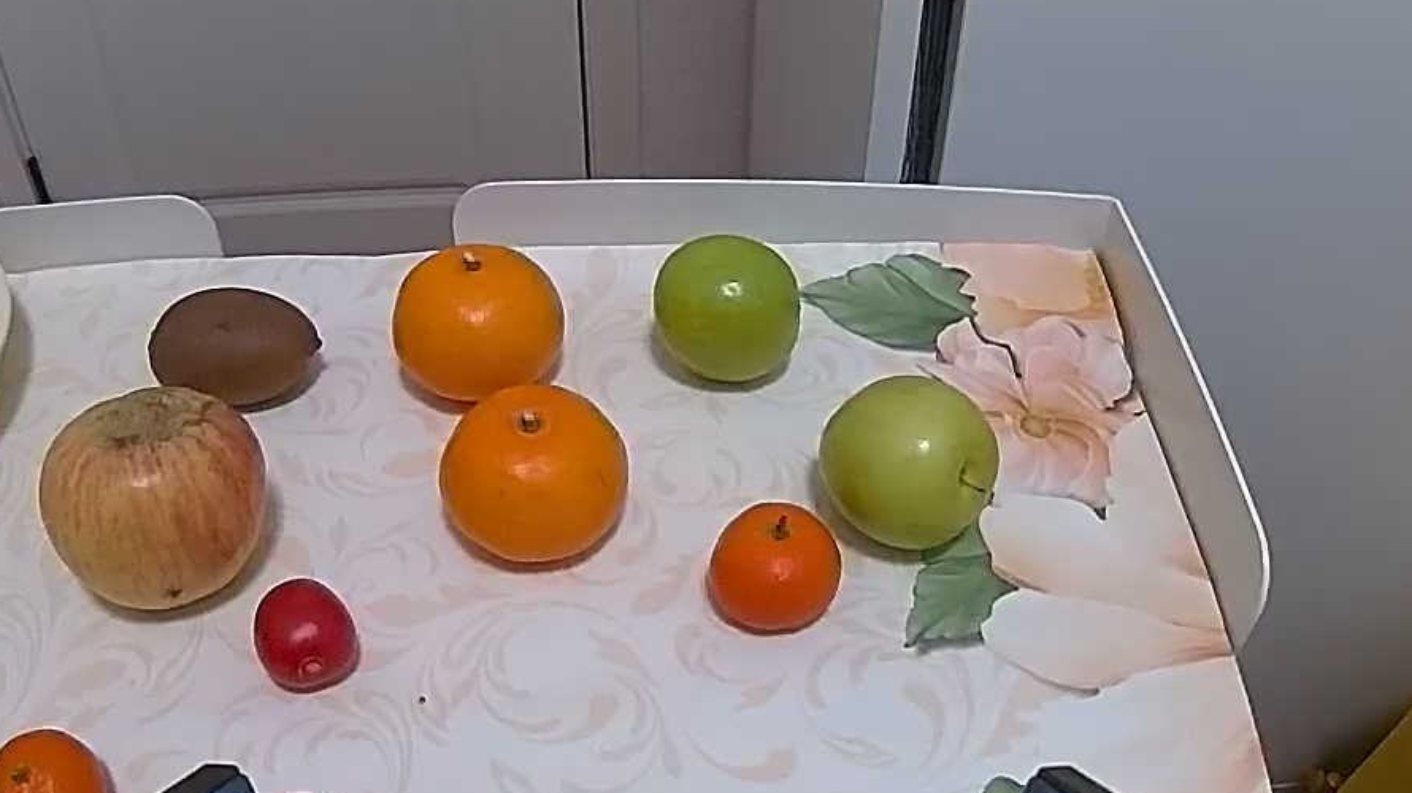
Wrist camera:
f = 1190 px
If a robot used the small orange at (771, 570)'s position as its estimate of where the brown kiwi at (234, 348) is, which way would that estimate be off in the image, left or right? Right.
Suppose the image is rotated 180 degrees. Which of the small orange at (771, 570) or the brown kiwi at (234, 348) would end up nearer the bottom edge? The brown kiwi.
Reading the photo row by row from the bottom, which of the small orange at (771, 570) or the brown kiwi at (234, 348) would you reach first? The small orange.
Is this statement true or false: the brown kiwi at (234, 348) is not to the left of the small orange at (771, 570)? False.
